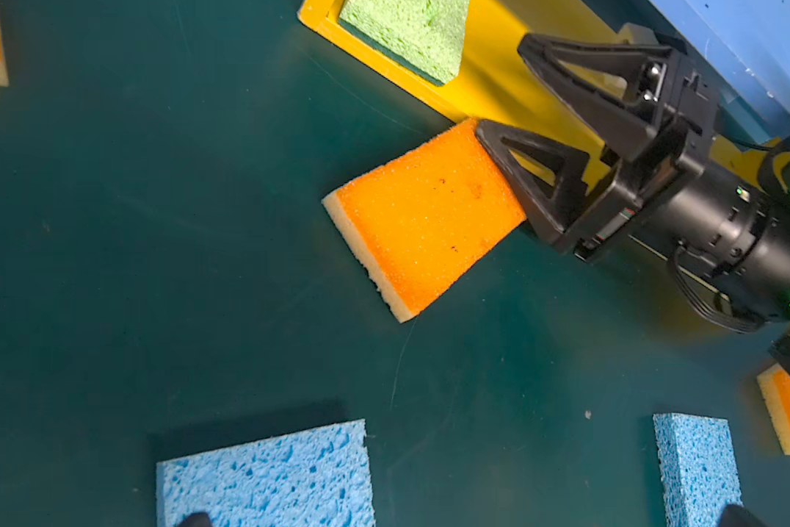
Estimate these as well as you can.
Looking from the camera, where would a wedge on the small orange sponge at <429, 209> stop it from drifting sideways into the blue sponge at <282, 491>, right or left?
left
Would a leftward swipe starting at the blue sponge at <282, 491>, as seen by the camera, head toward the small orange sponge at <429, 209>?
no
